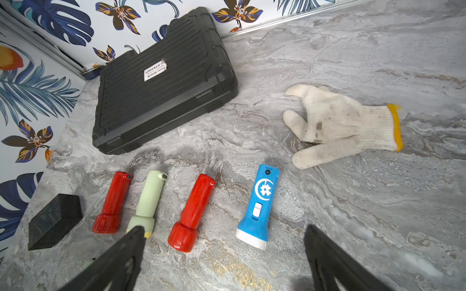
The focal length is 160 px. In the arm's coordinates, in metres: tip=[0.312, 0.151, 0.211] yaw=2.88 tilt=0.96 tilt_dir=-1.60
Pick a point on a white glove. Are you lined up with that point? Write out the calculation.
White glove: pixel (340, 123)
Going straight down, the gripper lands at: (262, 231)
Error right in the image ≈ 0.140 m
Error up in the image ≈ 0.150 m
Image right, in the arm's axes = (cos(yaw), sin(yaw)) = (cos(2.88), sin(2.88)) = (-0.966, 0.259)
Image up, in the arm's axes = (-sin(yaw), cos(yaw)) = (-0.259, -0.966)
Move = error right × image right + error up × image up = 0.140 × (-0.966, 0.259) + 0.150 × (-0.259, -0.966) = (-0.174, -0.109) m
New position = tip + move = (0.312, 0.151) + (-0.174, -0.109) = (0.138, 0.042) m
Length of the move = √((-0.174)² + (-0.109)²) = 0.205 m
Lined up (within 0.02 m)? 0.205 ≥ 0.02, so no
